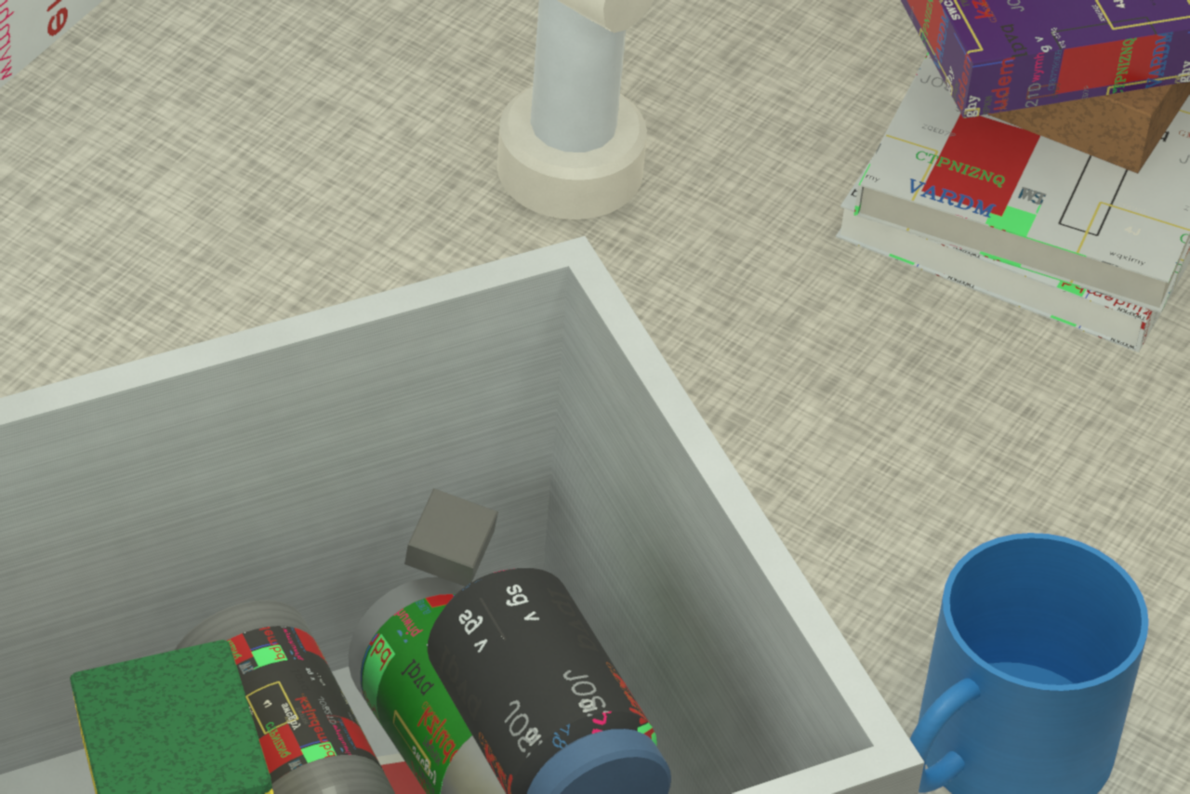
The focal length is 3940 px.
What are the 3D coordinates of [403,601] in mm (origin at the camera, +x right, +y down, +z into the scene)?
(-80, 85, 1648)

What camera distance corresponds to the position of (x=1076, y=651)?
1761mm

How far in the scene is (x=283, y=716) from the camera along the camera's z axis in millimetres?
1582

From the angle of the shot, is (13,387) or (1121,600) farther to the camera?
(13,387)

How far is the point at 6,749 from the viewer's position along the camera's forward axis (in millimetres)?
1692

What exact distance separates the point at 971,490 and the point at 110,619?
433 mm

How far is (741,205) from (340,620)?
1.210ft

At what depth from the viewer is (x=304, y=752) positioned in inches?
61.82

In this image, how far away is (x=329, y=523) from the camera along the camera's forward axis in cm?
168.0

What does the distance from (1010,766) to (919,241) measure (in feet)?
1.129

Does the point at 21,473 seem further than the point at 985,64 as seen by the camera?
No

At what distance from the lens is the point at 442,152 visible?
1.995 m

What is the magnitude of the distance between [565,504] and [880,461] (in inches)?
8.37

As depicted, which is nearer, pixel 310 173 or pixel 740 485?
pixel 740 485

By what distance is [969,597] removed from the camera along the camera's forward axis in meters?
1.733

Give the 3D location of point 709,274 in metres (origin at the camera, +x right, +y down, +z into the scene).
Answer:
(0.057, -0.060, 1.947)

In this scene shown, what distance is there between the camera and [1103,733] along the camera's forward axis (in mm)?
1698

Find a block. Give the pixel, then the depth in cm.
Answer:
[451,537], 165.5 cm
